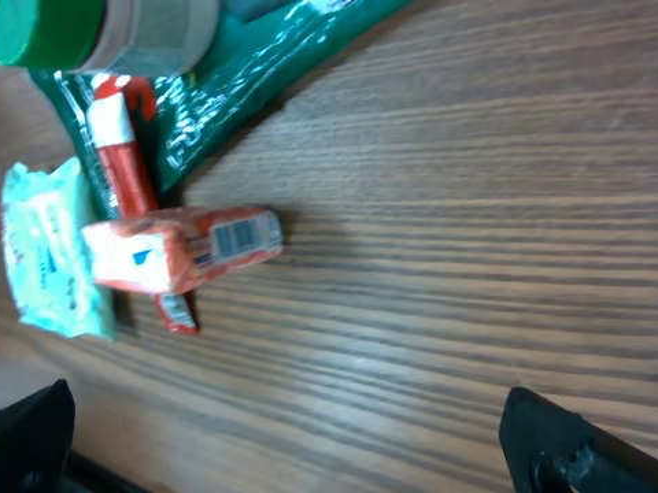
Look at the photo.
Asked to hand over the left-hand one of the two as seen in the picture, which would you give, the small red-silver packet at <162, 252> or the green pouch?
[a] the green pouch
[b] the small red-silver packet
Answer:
b
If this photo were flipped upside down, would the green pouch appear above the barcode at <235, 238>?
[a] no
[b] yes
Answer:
a
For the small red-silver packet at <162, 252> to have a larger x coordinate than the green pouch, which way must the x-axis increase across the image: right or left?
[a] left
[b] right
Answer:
a
